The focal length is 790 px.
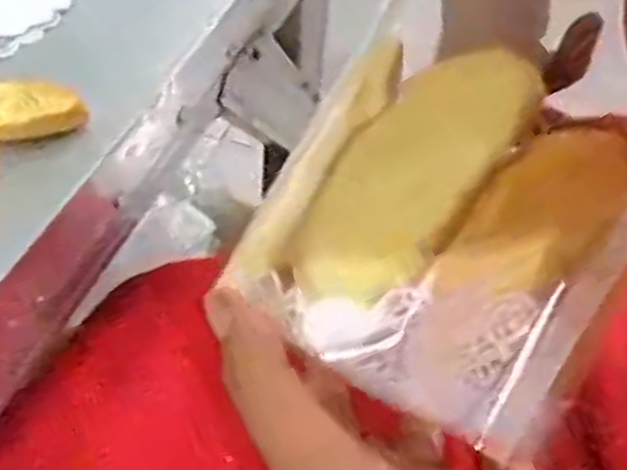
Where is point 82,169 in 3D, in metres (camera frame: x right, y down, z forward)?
(-0.128, -0.036, 0.432)

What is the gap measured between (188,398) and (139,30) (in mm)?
252

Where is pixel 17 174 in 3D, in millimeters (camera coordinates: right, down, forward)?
(-163, -33, 424)

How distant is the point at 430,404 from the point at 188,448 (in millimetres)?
259

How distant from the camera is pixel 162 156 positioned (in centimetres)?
51.3

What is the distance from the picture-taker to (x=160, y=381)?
0.466 meters

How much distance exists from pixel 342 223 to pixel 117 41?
35.8cm

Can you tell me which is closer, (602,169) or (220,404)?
(602,169)

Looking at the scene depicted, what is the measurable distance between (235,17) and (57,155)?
0.185 metres

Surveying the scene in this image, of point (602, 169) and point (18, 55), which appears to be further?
point (18, 55)

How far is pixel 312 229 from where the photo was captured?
0.219 m

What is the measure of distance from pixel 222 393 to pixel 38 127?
0.624 feet

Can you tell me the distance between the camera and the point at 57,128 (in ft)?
1.442

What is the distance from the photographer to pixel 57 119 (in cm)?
43.7

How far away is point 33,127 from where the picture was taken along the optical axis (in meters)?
0.435

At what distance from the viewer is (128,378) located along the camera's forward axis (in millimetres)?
457

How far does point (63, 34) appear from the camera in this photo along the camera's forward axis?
1.677 ft

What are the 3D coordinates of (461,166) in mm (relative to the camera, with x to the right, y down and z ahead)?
(39, -18, 213)

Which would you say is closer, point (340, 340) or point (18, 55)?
point (340, 340)

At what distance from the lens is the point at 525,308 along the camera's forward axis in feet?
0.736

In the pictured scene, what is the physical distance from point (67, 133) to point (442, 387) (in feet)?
0.954
